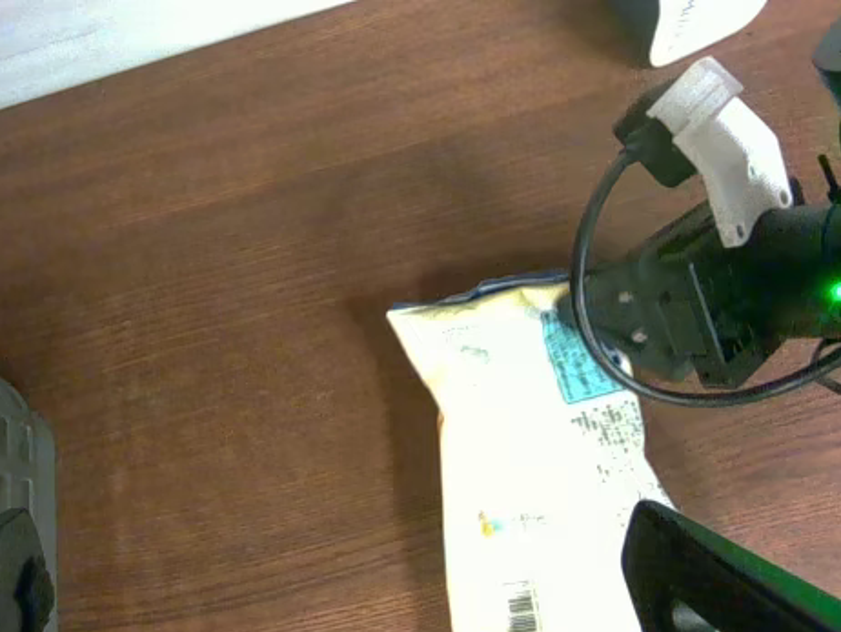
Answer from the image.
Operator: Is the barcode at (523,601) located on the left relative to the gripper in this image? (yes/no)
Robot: No.
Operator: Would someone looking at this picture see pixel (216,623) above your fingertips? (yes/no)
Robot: No.
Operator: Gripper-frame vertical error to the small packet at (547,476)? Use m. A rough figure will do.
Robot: 0.13 down
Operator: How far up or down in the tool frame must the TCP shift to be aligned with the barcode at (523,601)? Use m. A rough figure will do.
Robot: 0.19 down
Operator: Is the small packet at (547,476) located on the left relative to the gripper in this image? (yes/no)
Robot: No.
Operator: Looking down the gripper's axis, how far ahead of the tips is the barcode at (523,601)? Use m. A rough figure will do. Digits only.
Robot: 0.14
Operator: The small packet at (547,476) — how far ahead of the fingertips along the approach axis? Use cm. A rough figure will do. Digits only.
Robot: 17
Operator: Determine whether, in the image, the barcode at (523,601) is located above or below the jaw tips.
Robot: Below.
